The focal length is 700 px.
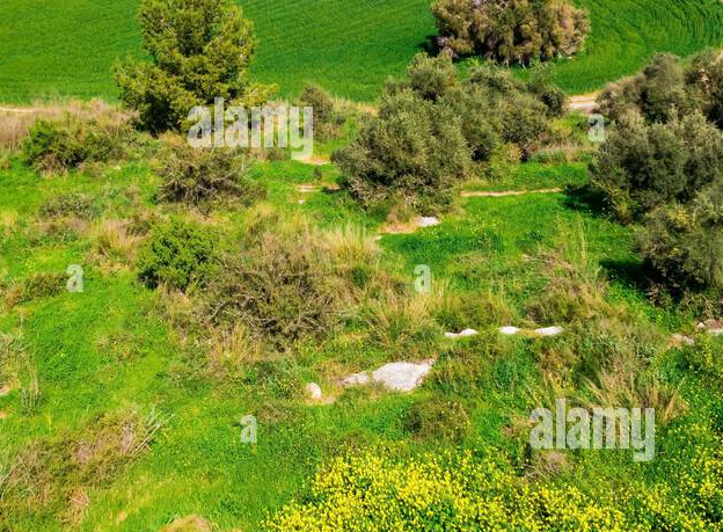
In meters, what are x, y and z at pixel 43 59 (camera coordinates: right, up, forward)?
(-17.31, 11.18, 35.01)

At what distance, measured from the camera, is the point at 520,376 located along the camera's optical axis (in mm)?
12233

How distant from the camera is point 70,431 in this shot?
10198mm

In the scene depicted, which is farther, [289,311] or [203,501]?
[289,311]

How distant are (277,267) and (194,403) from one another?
3.42m

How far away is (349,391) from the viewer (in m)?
11.7

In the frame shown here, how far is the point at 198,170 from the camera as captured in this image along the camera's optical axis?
18.7 m

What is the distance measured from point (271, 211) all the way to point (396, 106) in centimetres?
588

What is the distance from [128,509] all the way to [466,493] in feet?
14.2

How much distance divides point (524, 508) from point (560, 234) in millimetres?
9319

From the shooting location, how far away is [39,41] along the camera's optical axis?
123 ft

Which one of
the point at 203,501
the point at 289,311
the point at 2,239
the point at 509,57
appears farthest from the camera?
the point at 509,57

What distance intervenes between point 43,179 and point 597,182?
15541 millimetres

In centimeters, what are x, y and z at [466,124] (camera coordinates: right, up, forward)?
(317, 447, 2222)

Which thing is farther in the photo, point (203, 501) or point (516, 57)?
point (516, 57)

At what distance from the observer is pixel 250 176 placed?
70.8 feet

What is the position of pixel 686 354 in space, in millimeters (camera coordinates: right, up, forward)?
(5195, -1351, 12727)

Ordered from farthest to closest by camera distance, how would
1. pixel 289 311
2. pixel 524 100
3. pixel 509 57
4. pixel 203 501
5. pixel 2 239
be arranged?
pixel 509 57 → pixel 524 100 → pixel 2 239 → pixel 289 311 → pixel 203 501

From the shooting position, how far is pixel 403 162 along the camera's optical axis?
62.3ft

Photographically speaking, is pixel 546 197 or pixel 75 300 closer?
pixel 75 300

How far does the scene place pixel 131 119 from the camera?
82.7 feet

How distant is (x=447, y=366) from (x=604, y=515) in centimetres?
357

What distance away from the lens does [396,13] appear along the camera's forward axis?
4246 centimetres
